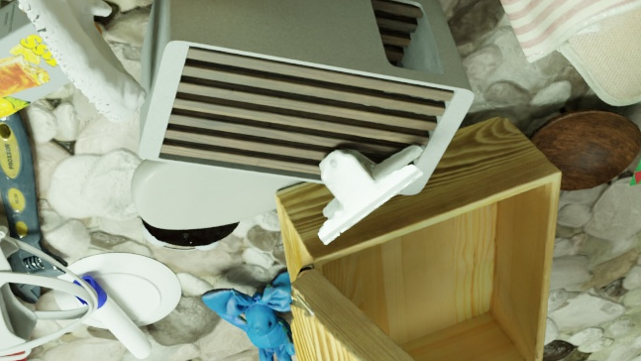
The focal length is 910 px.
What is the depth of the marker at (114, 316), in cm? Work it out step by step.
Edges: (77, 278), (147, 357)
Physical span across the line of sight ≈ 11.3 cm
Span in pixels = sqrt((147 - 77)^2 + (357 - 278)^2) = 106 px
Depth = focal length * physical span / span in pixels = 910 * 11.3 / 106 = 97.0 cm
